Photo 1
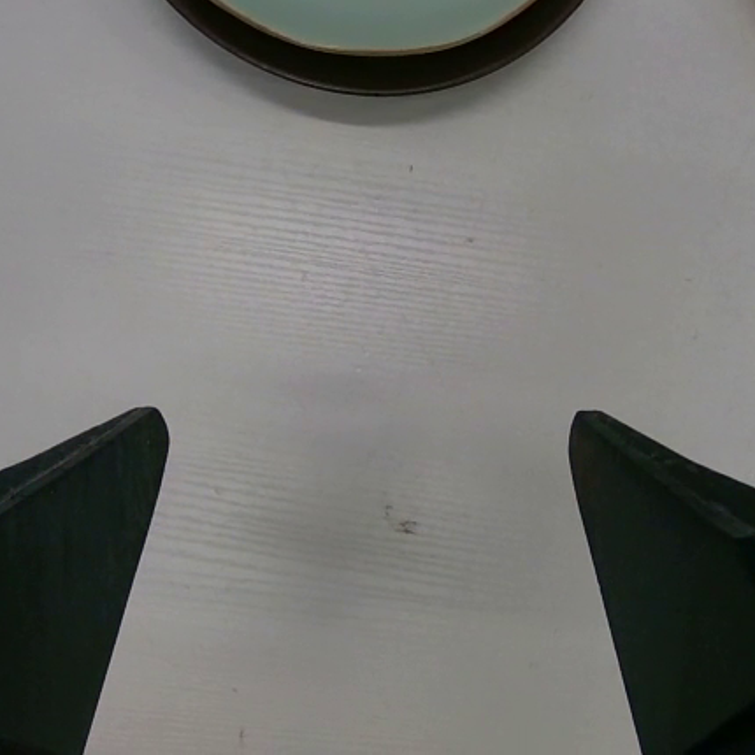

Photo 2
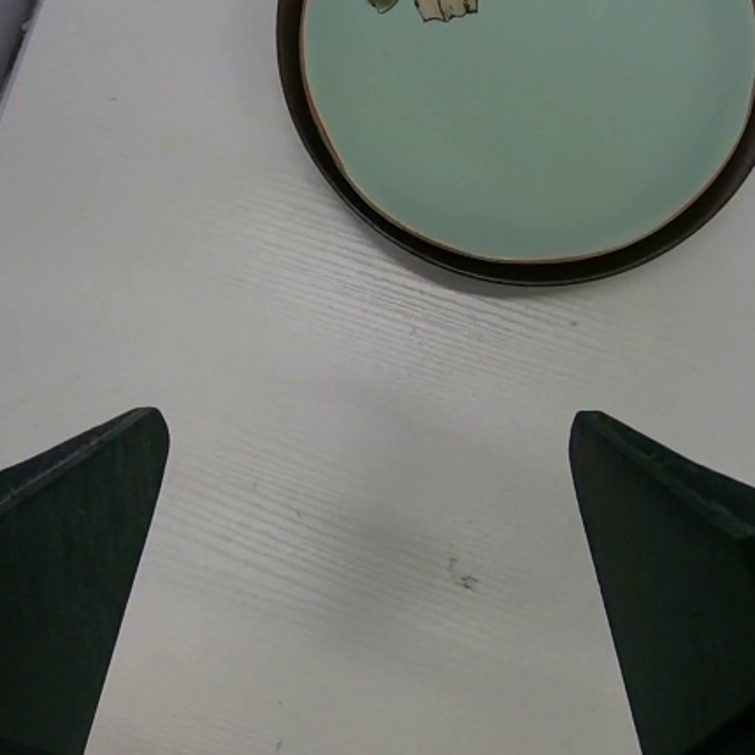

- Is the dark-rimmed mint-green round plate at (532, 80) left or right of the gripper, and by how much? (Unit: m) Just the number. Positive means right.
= +0.067
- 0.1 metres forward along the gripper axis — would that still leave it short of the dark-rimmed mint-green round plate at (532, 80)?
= yes
